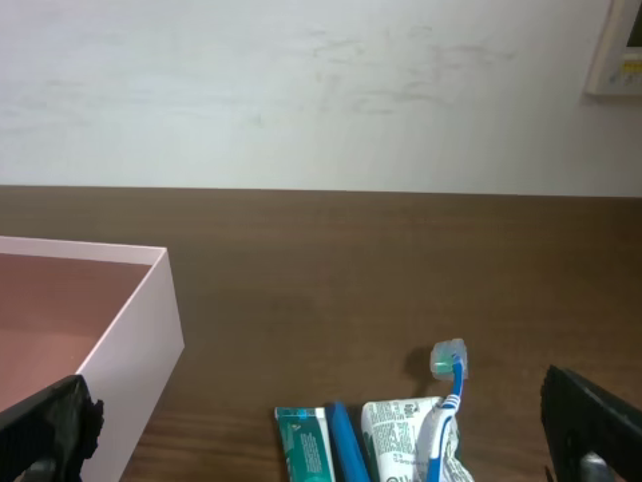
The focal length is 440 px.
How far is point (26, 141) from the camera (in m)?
0.61
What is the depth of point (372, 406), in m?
0.27
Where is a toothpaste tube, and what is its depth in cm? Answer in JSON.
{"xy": [301, 422], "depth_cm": 27.6}
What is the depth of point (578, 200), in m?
0.60
